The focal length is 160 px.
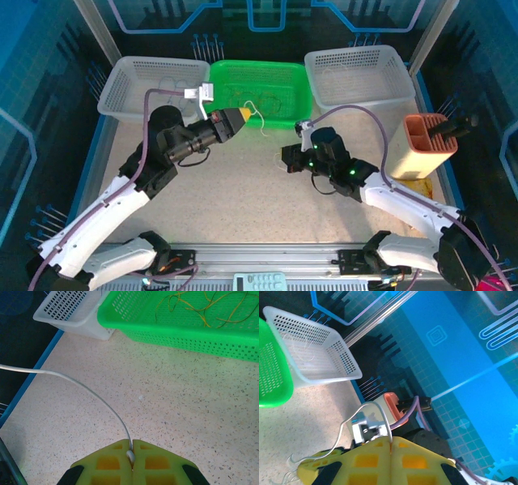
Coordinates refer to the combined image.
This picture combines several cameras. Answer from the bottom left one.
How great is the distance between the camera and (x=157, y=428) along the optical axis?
0.879 feet

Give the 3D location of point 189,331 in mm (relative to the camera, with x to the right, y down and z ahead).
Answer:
(74, -73, 199)

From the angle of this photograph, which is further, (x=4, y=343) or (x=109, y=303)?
(x=4, y=343)

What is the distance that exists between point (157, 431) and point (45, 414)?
33.1cm

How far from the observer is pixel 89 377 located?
41.6 cm

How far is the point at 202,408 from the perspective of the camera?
24.6 centimetres

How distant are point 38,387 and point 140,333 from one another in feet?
1.345

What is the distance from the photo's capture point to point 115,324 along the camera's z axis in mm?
285

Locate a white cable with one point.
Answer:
[83, 386]

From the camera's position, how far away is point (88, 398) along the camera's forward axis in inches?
15.01

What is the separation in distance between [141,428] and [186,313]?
26.0 cm

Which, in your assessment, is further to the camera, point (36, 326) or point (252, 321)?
point (36, 326)

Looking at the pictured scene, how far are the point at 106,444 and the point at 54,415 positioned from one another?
199 mm

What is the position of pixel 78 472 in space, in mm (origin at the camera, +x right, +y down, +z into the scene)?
(-19, 31, 59)

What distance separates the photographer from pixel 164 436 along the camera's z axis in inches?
10.13

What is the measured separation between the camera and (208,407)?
243mm

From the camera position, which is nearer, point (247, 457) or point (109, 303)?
point (247, 457)

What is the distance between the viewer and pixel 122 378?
0.357 m

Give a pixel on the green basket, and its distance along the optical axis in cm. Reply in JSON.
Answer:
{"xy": [182, 329], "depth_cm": 20.4}
